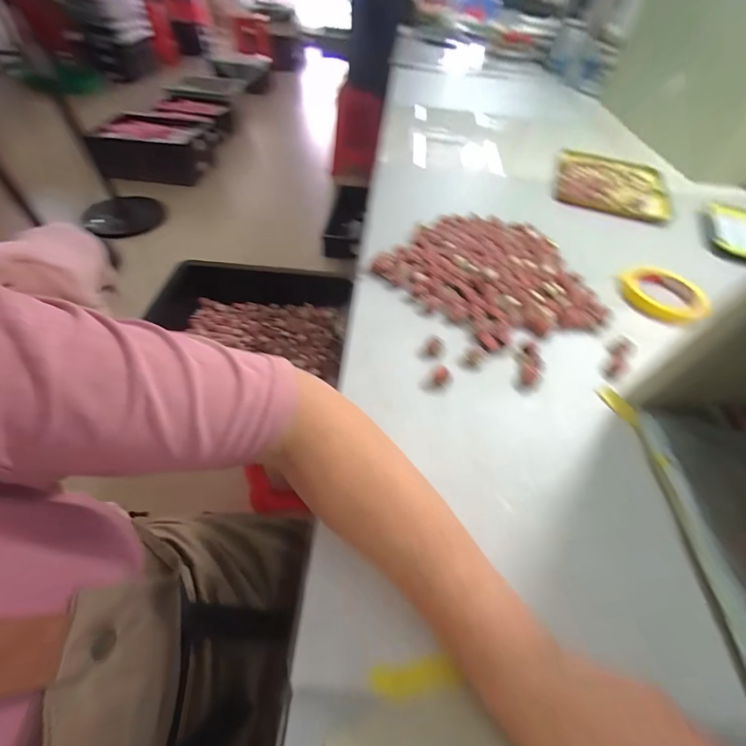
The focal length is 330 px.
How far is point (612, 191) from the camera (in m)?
0.651
